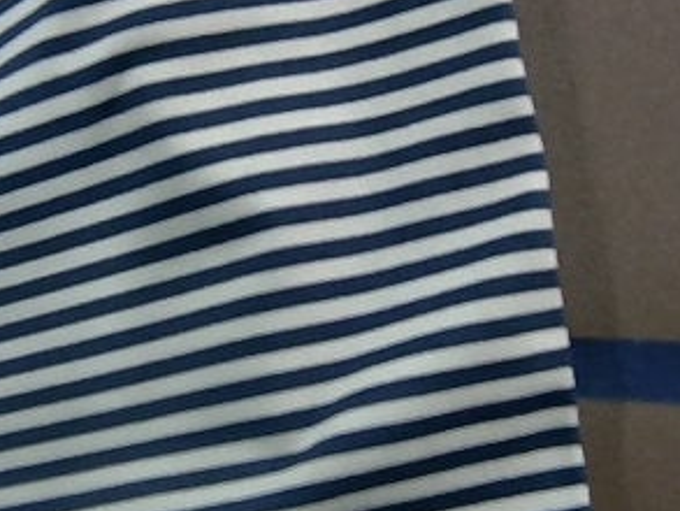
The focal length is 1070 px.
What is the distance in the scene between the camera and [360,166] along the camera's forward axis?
7.17 inches

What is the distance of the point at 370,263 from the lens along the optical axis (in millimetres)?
180

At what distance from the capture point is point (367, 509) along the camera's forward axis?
177mm

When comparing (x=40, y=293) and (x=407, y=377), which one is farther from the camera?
(x=40, y=293)

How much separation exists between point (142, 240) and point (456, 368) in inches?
2.39

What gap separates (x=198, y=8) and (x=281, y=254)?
4.6cm

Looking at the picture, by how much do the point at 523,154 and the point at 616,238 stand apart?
2.0 centimetres

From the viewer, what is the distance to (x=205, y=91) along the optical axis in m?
0.187

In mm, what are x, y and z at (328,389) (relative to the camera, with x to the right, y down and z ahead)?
(-2, 22, 179)

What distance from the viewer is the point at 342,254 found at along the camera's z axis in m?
0.181

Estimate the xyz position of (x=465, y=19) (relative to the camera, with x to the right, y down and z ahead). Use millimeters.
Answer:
(21, -40, 180)

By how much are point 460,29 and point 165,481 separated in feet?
0.304

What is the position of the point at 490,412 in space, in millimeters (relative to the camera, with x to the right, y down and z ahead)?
(24, 25, 171)

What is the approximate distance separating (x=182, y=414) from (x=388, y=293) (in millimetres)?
43

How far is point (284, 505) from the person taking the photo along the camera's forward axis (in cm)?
17.8

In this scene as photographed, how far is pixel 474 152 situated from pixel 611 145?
0.074 ft

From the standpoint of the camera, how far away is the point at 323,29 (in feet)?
0.612

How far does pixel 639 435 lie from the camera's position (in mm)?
172

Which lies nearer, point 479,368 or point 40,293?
point 479,368

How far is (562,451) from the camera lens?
169 mm
